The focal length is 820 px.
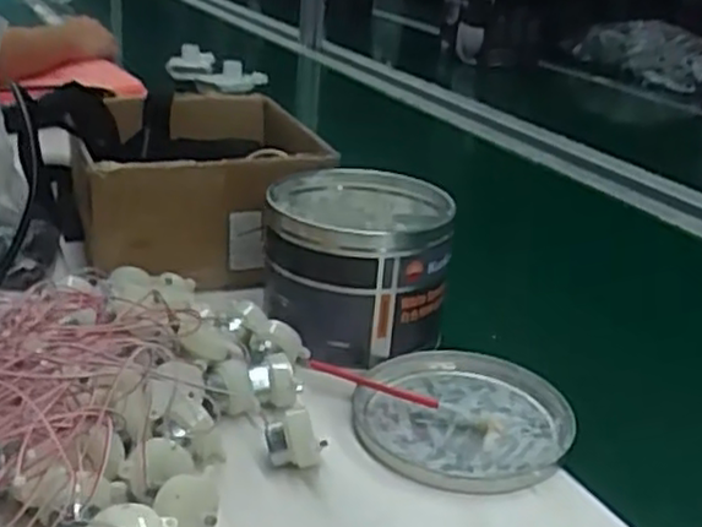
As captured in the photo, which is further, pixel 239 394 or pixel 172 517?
pixel 239 394

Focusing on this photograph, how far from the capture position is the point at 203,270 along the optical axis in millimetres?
626

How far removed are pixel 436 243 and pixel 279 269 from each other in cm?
10.2

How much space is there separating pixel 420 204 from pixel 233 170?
0.457 ft

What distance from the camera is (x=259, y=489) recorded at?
433mm

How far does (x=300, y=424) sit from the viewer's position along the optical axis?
1.455ft

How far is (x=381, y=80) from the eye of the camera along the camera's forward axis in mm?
1542

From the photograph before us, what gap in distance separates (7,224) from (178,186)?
0.14 metres

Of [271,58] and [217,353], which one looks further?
[271,58]

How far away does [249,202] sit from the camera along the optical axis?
611 millimetres

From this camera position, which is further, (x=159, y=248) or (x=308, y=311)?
(x=159, y=248)

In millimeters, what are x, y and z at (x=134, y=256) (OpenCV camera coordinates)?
(-159, -5, 603)

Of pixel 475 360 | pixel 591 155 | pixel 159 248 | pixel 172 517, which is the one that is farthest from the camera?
pixel 591 155

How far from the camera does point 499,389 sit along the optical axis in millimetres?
530

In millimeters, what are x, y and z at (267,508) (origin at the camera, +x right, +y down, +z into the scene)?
(-43, 125, 422)

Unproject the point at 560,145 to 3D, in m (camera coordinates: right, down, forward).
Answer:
(0.286, -0.161, 1.118)

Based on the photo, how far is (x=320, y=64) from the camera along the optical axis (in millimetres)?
1609

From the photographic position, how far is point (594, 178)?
3.340 feet

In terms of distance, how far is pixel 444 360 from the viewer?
1.809ft

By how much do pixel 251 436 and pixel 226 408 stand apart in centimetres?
2.3

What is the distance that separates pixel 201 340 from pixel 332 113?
1077mm

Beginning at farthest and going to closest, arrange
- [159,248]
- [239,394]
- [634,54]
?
1. [634,54]
2. [159,248]
3. [239,394]

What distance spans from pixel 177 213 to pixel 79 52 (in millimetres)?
765
